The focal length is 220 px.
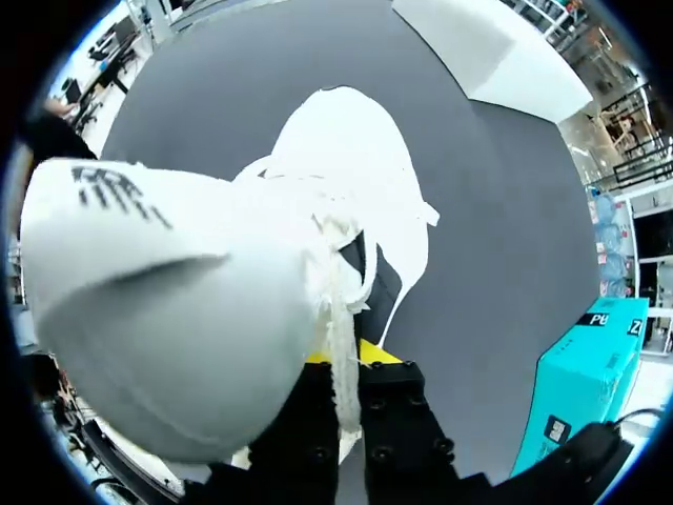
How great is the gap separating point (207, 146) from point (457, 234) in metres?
0.309

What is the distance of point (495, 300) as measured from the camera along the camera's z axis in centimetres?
21.6

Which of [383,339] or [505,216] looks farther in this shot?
[505,216]

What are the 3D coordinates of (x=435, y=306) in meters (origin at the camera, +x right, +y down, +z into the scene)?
(0.085, 0.048, 0.209)

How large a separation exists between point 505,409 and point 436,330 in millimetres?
204

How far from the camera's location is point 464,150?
22.5 cm

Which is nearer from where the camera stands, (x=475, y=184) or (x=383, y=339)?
(x=383, y=339)

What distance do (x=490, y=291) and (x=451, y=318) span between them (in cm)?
5.9

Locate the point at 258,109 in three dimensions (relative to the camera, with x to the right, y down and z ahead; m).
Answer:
(-0.115, -0.183, 0.208)

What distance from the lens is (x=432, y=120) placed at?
0.224m

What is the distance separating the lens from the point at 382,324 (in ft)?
0.668

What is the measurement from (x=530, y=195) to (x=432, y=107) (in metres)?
0.185

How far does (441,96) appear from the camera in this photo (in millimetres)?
229

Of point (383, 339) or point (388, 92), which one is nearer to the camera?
point (383, 339)

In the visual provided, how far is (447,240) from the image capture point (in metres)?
0.214

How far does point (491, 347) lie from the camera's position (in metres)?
0.212

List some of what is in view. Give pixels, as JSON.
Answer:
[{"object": "teal shoebox", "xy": [584, 368]}]

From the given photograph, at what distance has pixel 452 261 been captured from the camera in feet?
0.701
